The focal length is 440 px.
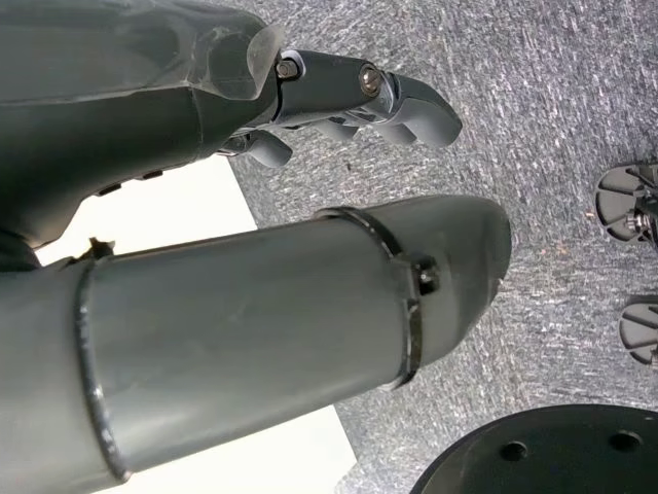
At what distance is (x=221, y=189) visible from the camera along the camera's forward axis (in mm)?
1056

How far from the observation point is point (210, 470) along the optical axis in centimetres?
99.2

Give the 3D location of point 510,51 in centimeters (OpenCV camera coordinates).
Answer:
(22.8, -24.5, 55.0)

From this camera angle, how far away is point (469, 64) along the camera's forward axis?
23.34 inches

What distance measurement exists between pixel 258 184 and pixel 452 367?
581 mm

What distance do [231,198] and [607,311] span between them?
807 millimetres

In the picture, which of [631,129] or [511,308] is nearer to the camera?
[631,129]

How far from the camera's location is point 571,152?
55.0 cm

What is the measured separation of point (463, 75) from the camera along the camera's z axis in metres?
0.605

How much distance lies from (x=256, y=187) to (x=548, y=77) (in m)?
0.675

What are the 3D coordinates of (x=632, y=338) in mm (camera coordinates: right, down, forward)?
(407, 122, 578)

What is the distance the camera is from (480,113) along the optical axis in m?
0.610

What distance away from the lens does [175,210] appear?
974mm

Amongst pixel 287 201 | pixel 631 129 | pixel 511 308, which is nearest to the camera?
pixel 631 129

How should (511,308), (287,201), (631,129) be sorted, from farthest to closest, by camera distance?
(287,201), (511,308), (631,129)

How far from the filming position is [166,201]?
962 mm

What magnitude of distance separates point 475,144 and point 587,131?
0.487ft

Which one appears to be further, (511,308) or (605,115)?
(511,308)

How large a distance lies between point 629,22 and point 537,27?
0.096 metres

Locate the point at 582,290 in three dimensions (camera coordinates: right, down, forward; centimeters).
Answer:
(35.9, 6.2, 61.5)

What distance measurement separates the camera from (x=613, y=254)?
566mm

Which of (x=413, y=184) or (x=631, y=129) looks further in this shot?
(x=413, y=184)

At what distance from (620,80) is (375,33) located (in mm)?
343
